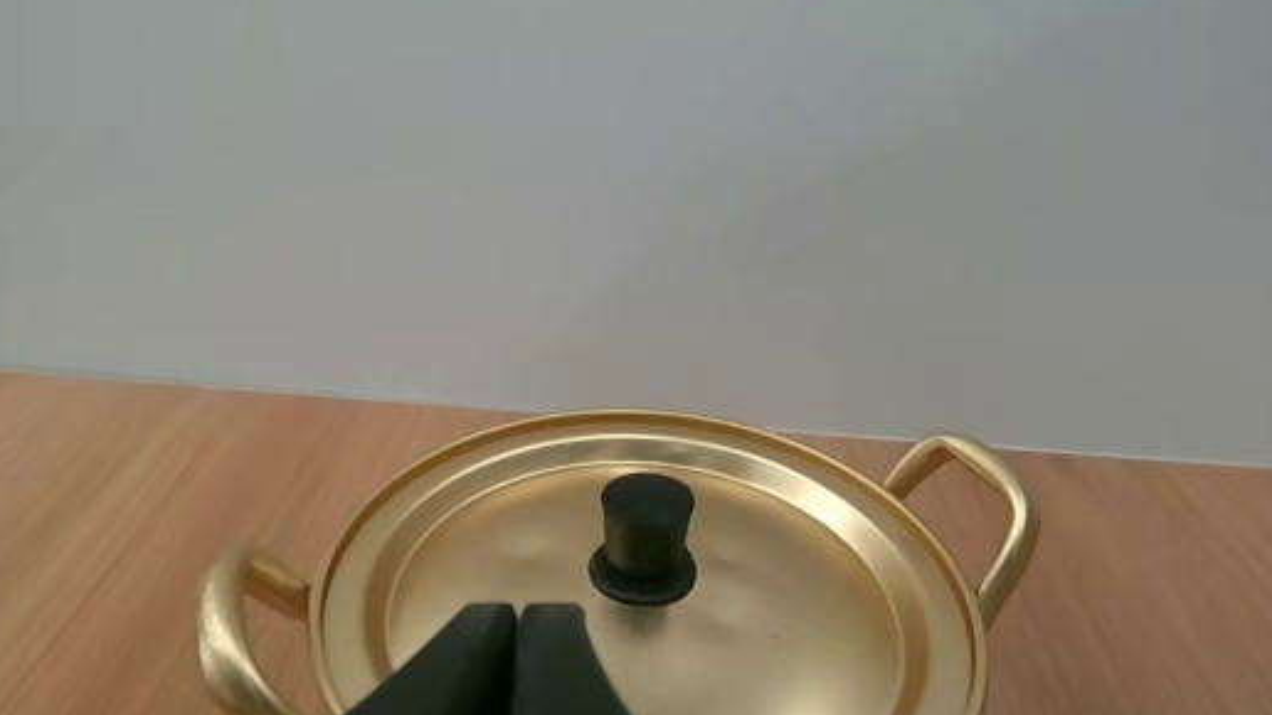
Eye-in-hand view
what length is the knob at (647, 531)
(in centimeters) around 3.0 cm
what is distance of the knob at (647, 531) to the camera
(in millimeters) Depth: 212 mm.
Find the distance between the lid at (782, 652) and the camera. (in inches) The lid at (782, 652) sits about 8.2 in away.
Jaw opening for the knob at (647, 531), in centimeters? About 1.9 cm.
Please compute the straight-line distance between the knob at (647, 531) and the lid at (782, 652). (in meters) Just about 0.039 m.
